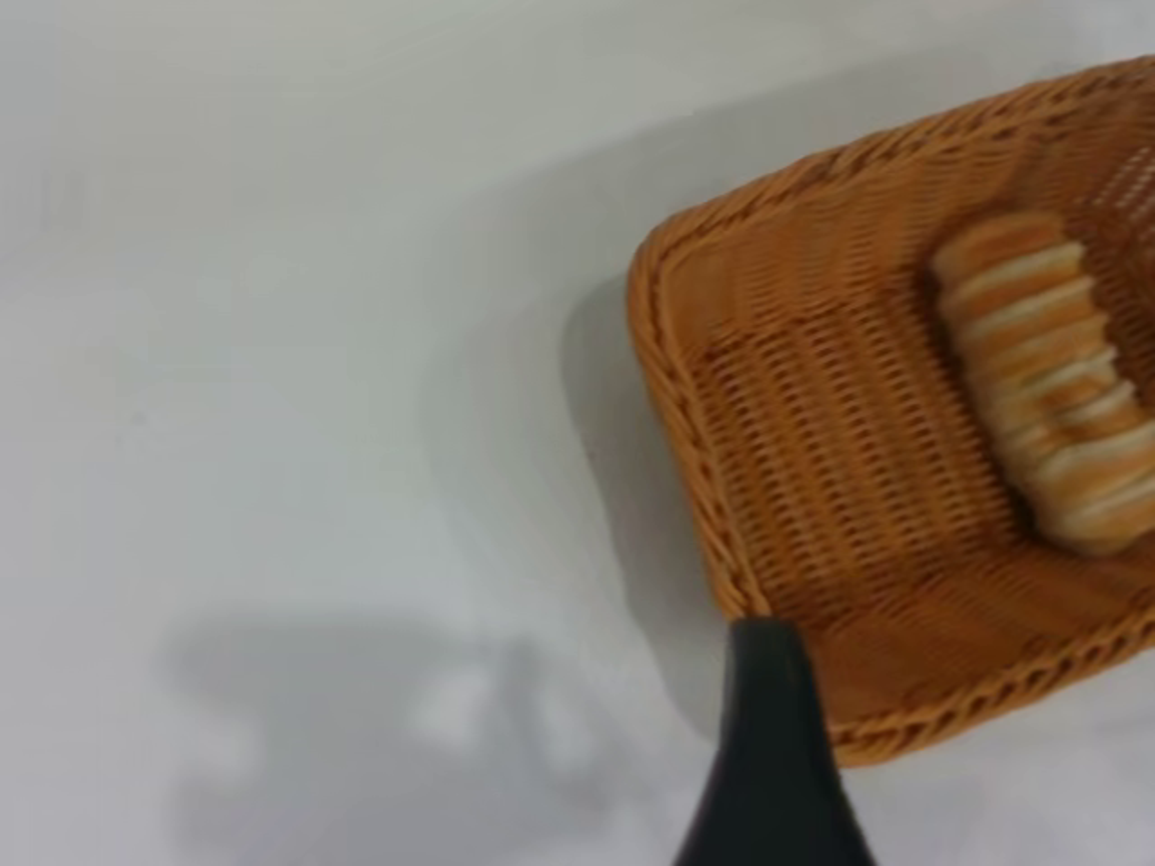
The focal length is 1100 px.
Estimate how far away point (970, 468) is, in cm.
43.7
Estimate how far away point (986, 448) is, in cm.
43.9
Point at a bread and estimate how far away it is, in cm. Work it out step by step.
Position in the image: (1056, 405)
Edges: (984, 221), (1120, 549)
Apparent span = sqrt((1120 - 984)^2 + (549 - 221)^2) = 355 px
Actual span ≈ 13.2 cm
Distance = focal length * actual span / apparent span = 1100 * 13.2 / 355 = 40.9 cm
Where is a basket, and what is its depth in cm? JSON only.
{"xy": [794, 468], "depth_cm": 42.6}
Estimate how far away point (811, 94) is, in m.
0.487
